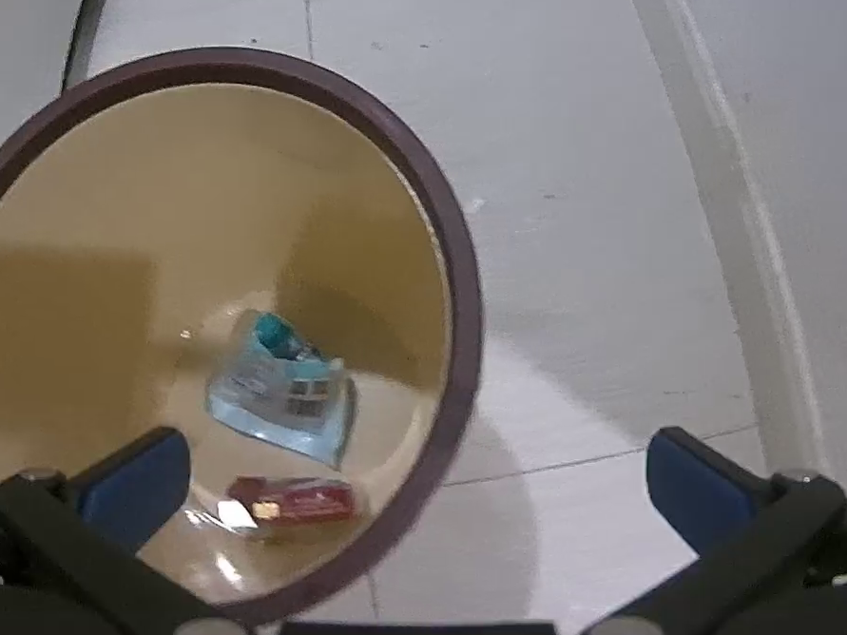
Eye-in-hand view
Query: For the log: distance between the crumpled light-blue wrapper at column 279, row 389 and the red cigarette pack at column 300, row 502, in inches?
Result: 3.0
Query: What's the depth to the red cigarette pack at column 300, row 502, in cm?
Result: 42.7
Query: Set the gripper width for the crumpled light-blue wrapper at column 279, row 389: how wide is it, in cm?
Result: 9.8
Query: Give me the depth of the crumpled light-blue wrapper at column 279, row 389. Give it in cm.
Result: 45.9
